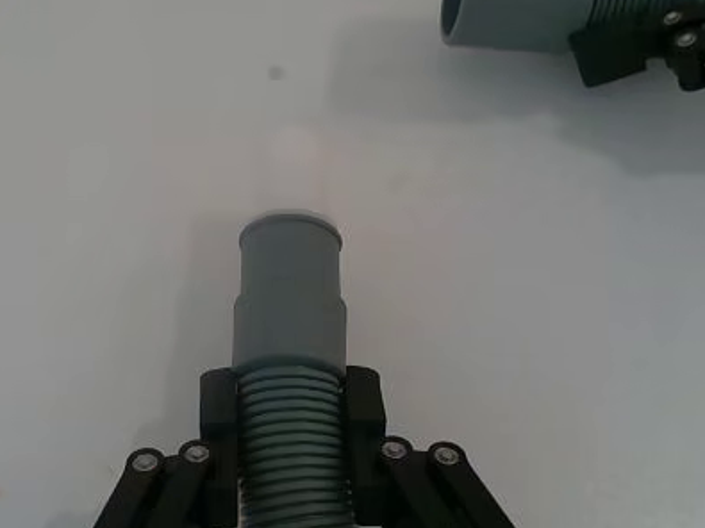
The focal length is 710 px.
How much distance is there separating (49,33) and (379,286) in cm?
12.8

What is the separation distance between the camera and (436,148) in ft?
0.684

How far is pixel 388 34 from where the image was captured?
0.769ft

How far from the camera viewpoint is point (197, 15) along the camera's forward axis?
0.737 feet

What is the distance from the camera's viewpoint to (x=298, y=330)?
0.156 m

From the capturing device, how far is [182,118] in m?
0.201

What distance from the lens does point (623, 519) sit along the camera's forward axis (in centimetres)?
15.9

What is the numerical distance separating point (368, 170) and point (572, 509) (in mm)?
101

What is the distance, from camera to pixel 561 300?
0.187m

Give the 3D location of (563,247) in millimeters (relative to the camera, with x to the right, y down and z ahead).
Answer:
(56, -4, 197)

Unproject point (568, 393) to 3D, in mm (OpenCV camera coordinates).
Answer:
(51, 31, 173)

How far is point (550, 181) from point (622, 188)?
0.022 m

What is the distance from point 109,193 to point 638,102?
167 mm

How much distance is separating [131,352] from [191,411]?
21 mm

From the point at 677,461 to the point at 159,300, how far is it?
128 mm

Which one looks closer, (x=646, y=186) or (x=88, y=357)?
(x=88, y=357)

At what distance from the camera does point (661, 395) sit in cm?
17.8

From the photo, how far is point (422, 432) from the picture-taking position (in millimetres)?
159

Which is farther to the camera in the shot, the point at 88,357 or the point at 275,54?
the point at 275,54

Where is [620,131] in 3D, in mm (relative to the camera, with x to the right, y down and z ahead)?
(81, -40, 228)

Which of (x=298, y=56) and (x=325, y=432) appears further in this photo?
(x=298, y=56)
